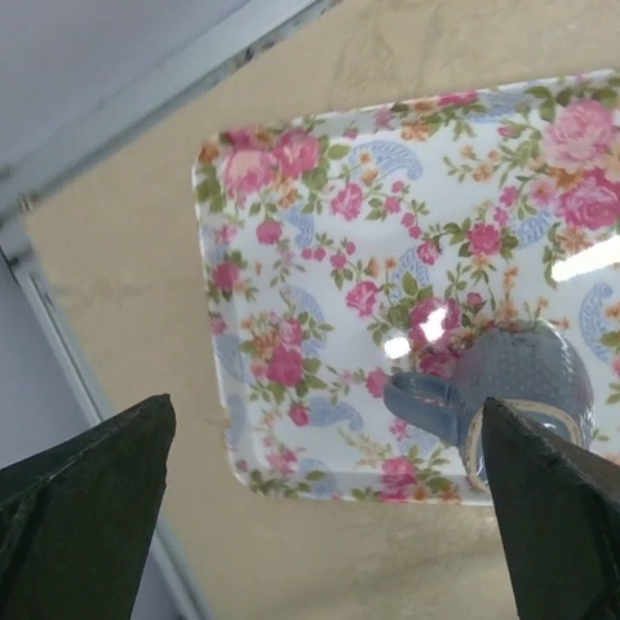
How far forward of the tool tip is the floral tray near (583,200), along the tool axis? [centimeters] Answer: 14.3 centimeters
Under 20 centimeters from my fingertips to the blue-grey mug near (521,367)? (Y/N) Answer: Y
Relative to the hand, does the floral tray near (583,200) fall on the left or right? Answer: right
